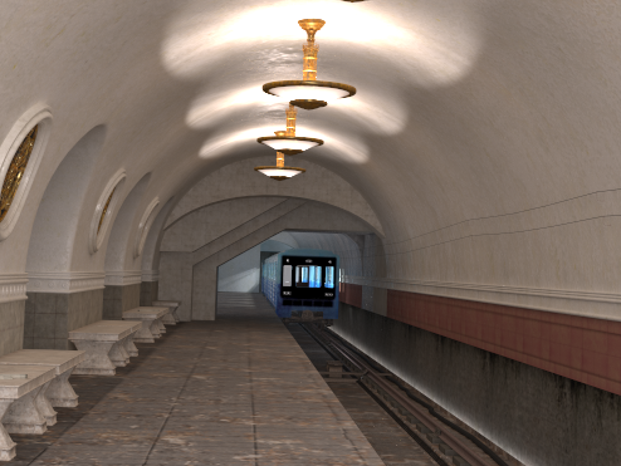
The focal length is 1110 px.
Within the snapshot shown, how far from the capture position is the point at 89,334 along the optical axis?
44.3 ft

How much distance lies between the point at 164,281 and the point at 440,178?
473 inches

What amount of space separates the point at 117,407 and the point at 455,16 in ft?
15.9

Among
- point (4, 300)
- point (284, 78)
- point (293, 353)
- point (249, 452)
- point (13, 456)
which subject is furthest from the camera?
point (293, 353)

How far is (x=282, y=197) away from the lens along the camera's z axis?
88.8 feet

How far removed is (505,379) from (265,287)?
4240 cm

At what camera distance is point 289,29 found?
12.3 metres

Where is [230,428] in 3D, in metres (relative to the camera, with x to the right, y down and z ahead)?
(-0.67, 1.63, 9.38)

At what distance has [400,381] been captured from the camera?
24.7 m

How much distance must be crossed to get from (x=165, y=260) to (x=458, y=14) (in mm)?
18296

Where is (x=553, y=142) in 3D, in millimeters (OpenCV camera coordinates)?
(2442, -910, 11169)

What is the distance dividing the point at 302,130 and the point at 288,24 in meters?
9.04

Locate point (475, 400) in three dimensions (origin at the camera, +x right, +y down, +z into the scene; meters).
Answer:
(2.51, 2.54, 17.08)

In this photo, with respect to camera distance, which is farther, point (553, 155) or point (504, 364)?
point (504, 364)

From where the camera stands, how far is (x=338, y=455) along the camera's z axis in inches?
324

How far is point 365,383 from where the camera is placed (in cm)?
2410

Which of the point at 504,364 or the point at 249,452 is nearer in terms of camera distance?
the point at 249,452

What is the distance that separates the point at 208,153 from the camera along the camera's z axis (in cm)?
2202

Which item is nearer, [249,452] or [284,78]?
[249,452]

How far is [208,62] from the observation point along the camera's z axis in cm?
1299

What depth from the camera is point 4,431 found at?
7.65 m

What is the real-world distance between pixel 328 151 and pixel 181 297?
6.58 meters

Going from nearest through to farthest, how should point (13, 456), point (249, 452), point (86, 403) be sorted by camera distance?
point (13, 456) < point (249, 452) < point (86, 403)
